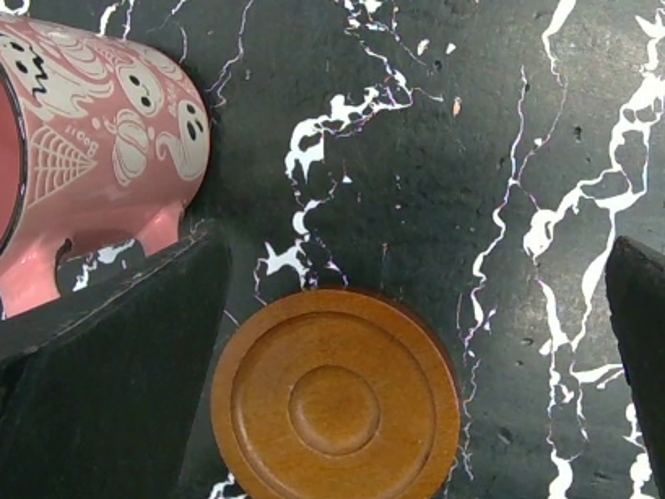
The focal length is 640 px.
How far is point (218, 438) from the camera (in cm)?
27.7
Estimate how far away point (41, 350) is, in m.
0.078
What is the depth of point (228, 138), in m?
0.280
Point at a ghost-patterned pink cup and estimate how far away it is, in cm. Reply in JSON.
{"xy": [64, 138], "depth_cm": 17.8}
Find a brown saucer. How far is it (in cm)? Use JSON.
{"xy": [334, 403], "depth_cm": 27.6}
